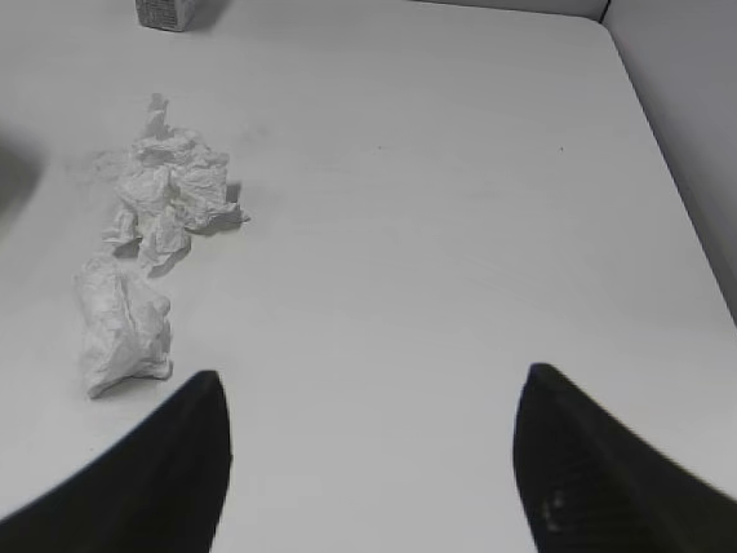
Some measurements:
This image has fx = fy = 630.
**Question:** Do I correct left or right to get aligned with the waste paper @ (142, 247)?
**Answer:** Left

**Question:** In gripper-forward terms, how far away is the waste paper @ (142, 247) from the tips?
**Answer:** 11.4in

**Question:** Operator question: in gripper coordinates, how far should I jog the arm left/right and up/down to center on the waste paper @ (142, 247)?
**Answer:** 5.8in left / 2.9in down

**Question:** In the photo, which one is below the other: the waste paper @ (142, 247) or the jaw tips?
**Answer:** The jaw tips

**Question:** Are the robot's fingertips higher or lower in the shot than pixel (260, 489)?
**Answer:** Higher

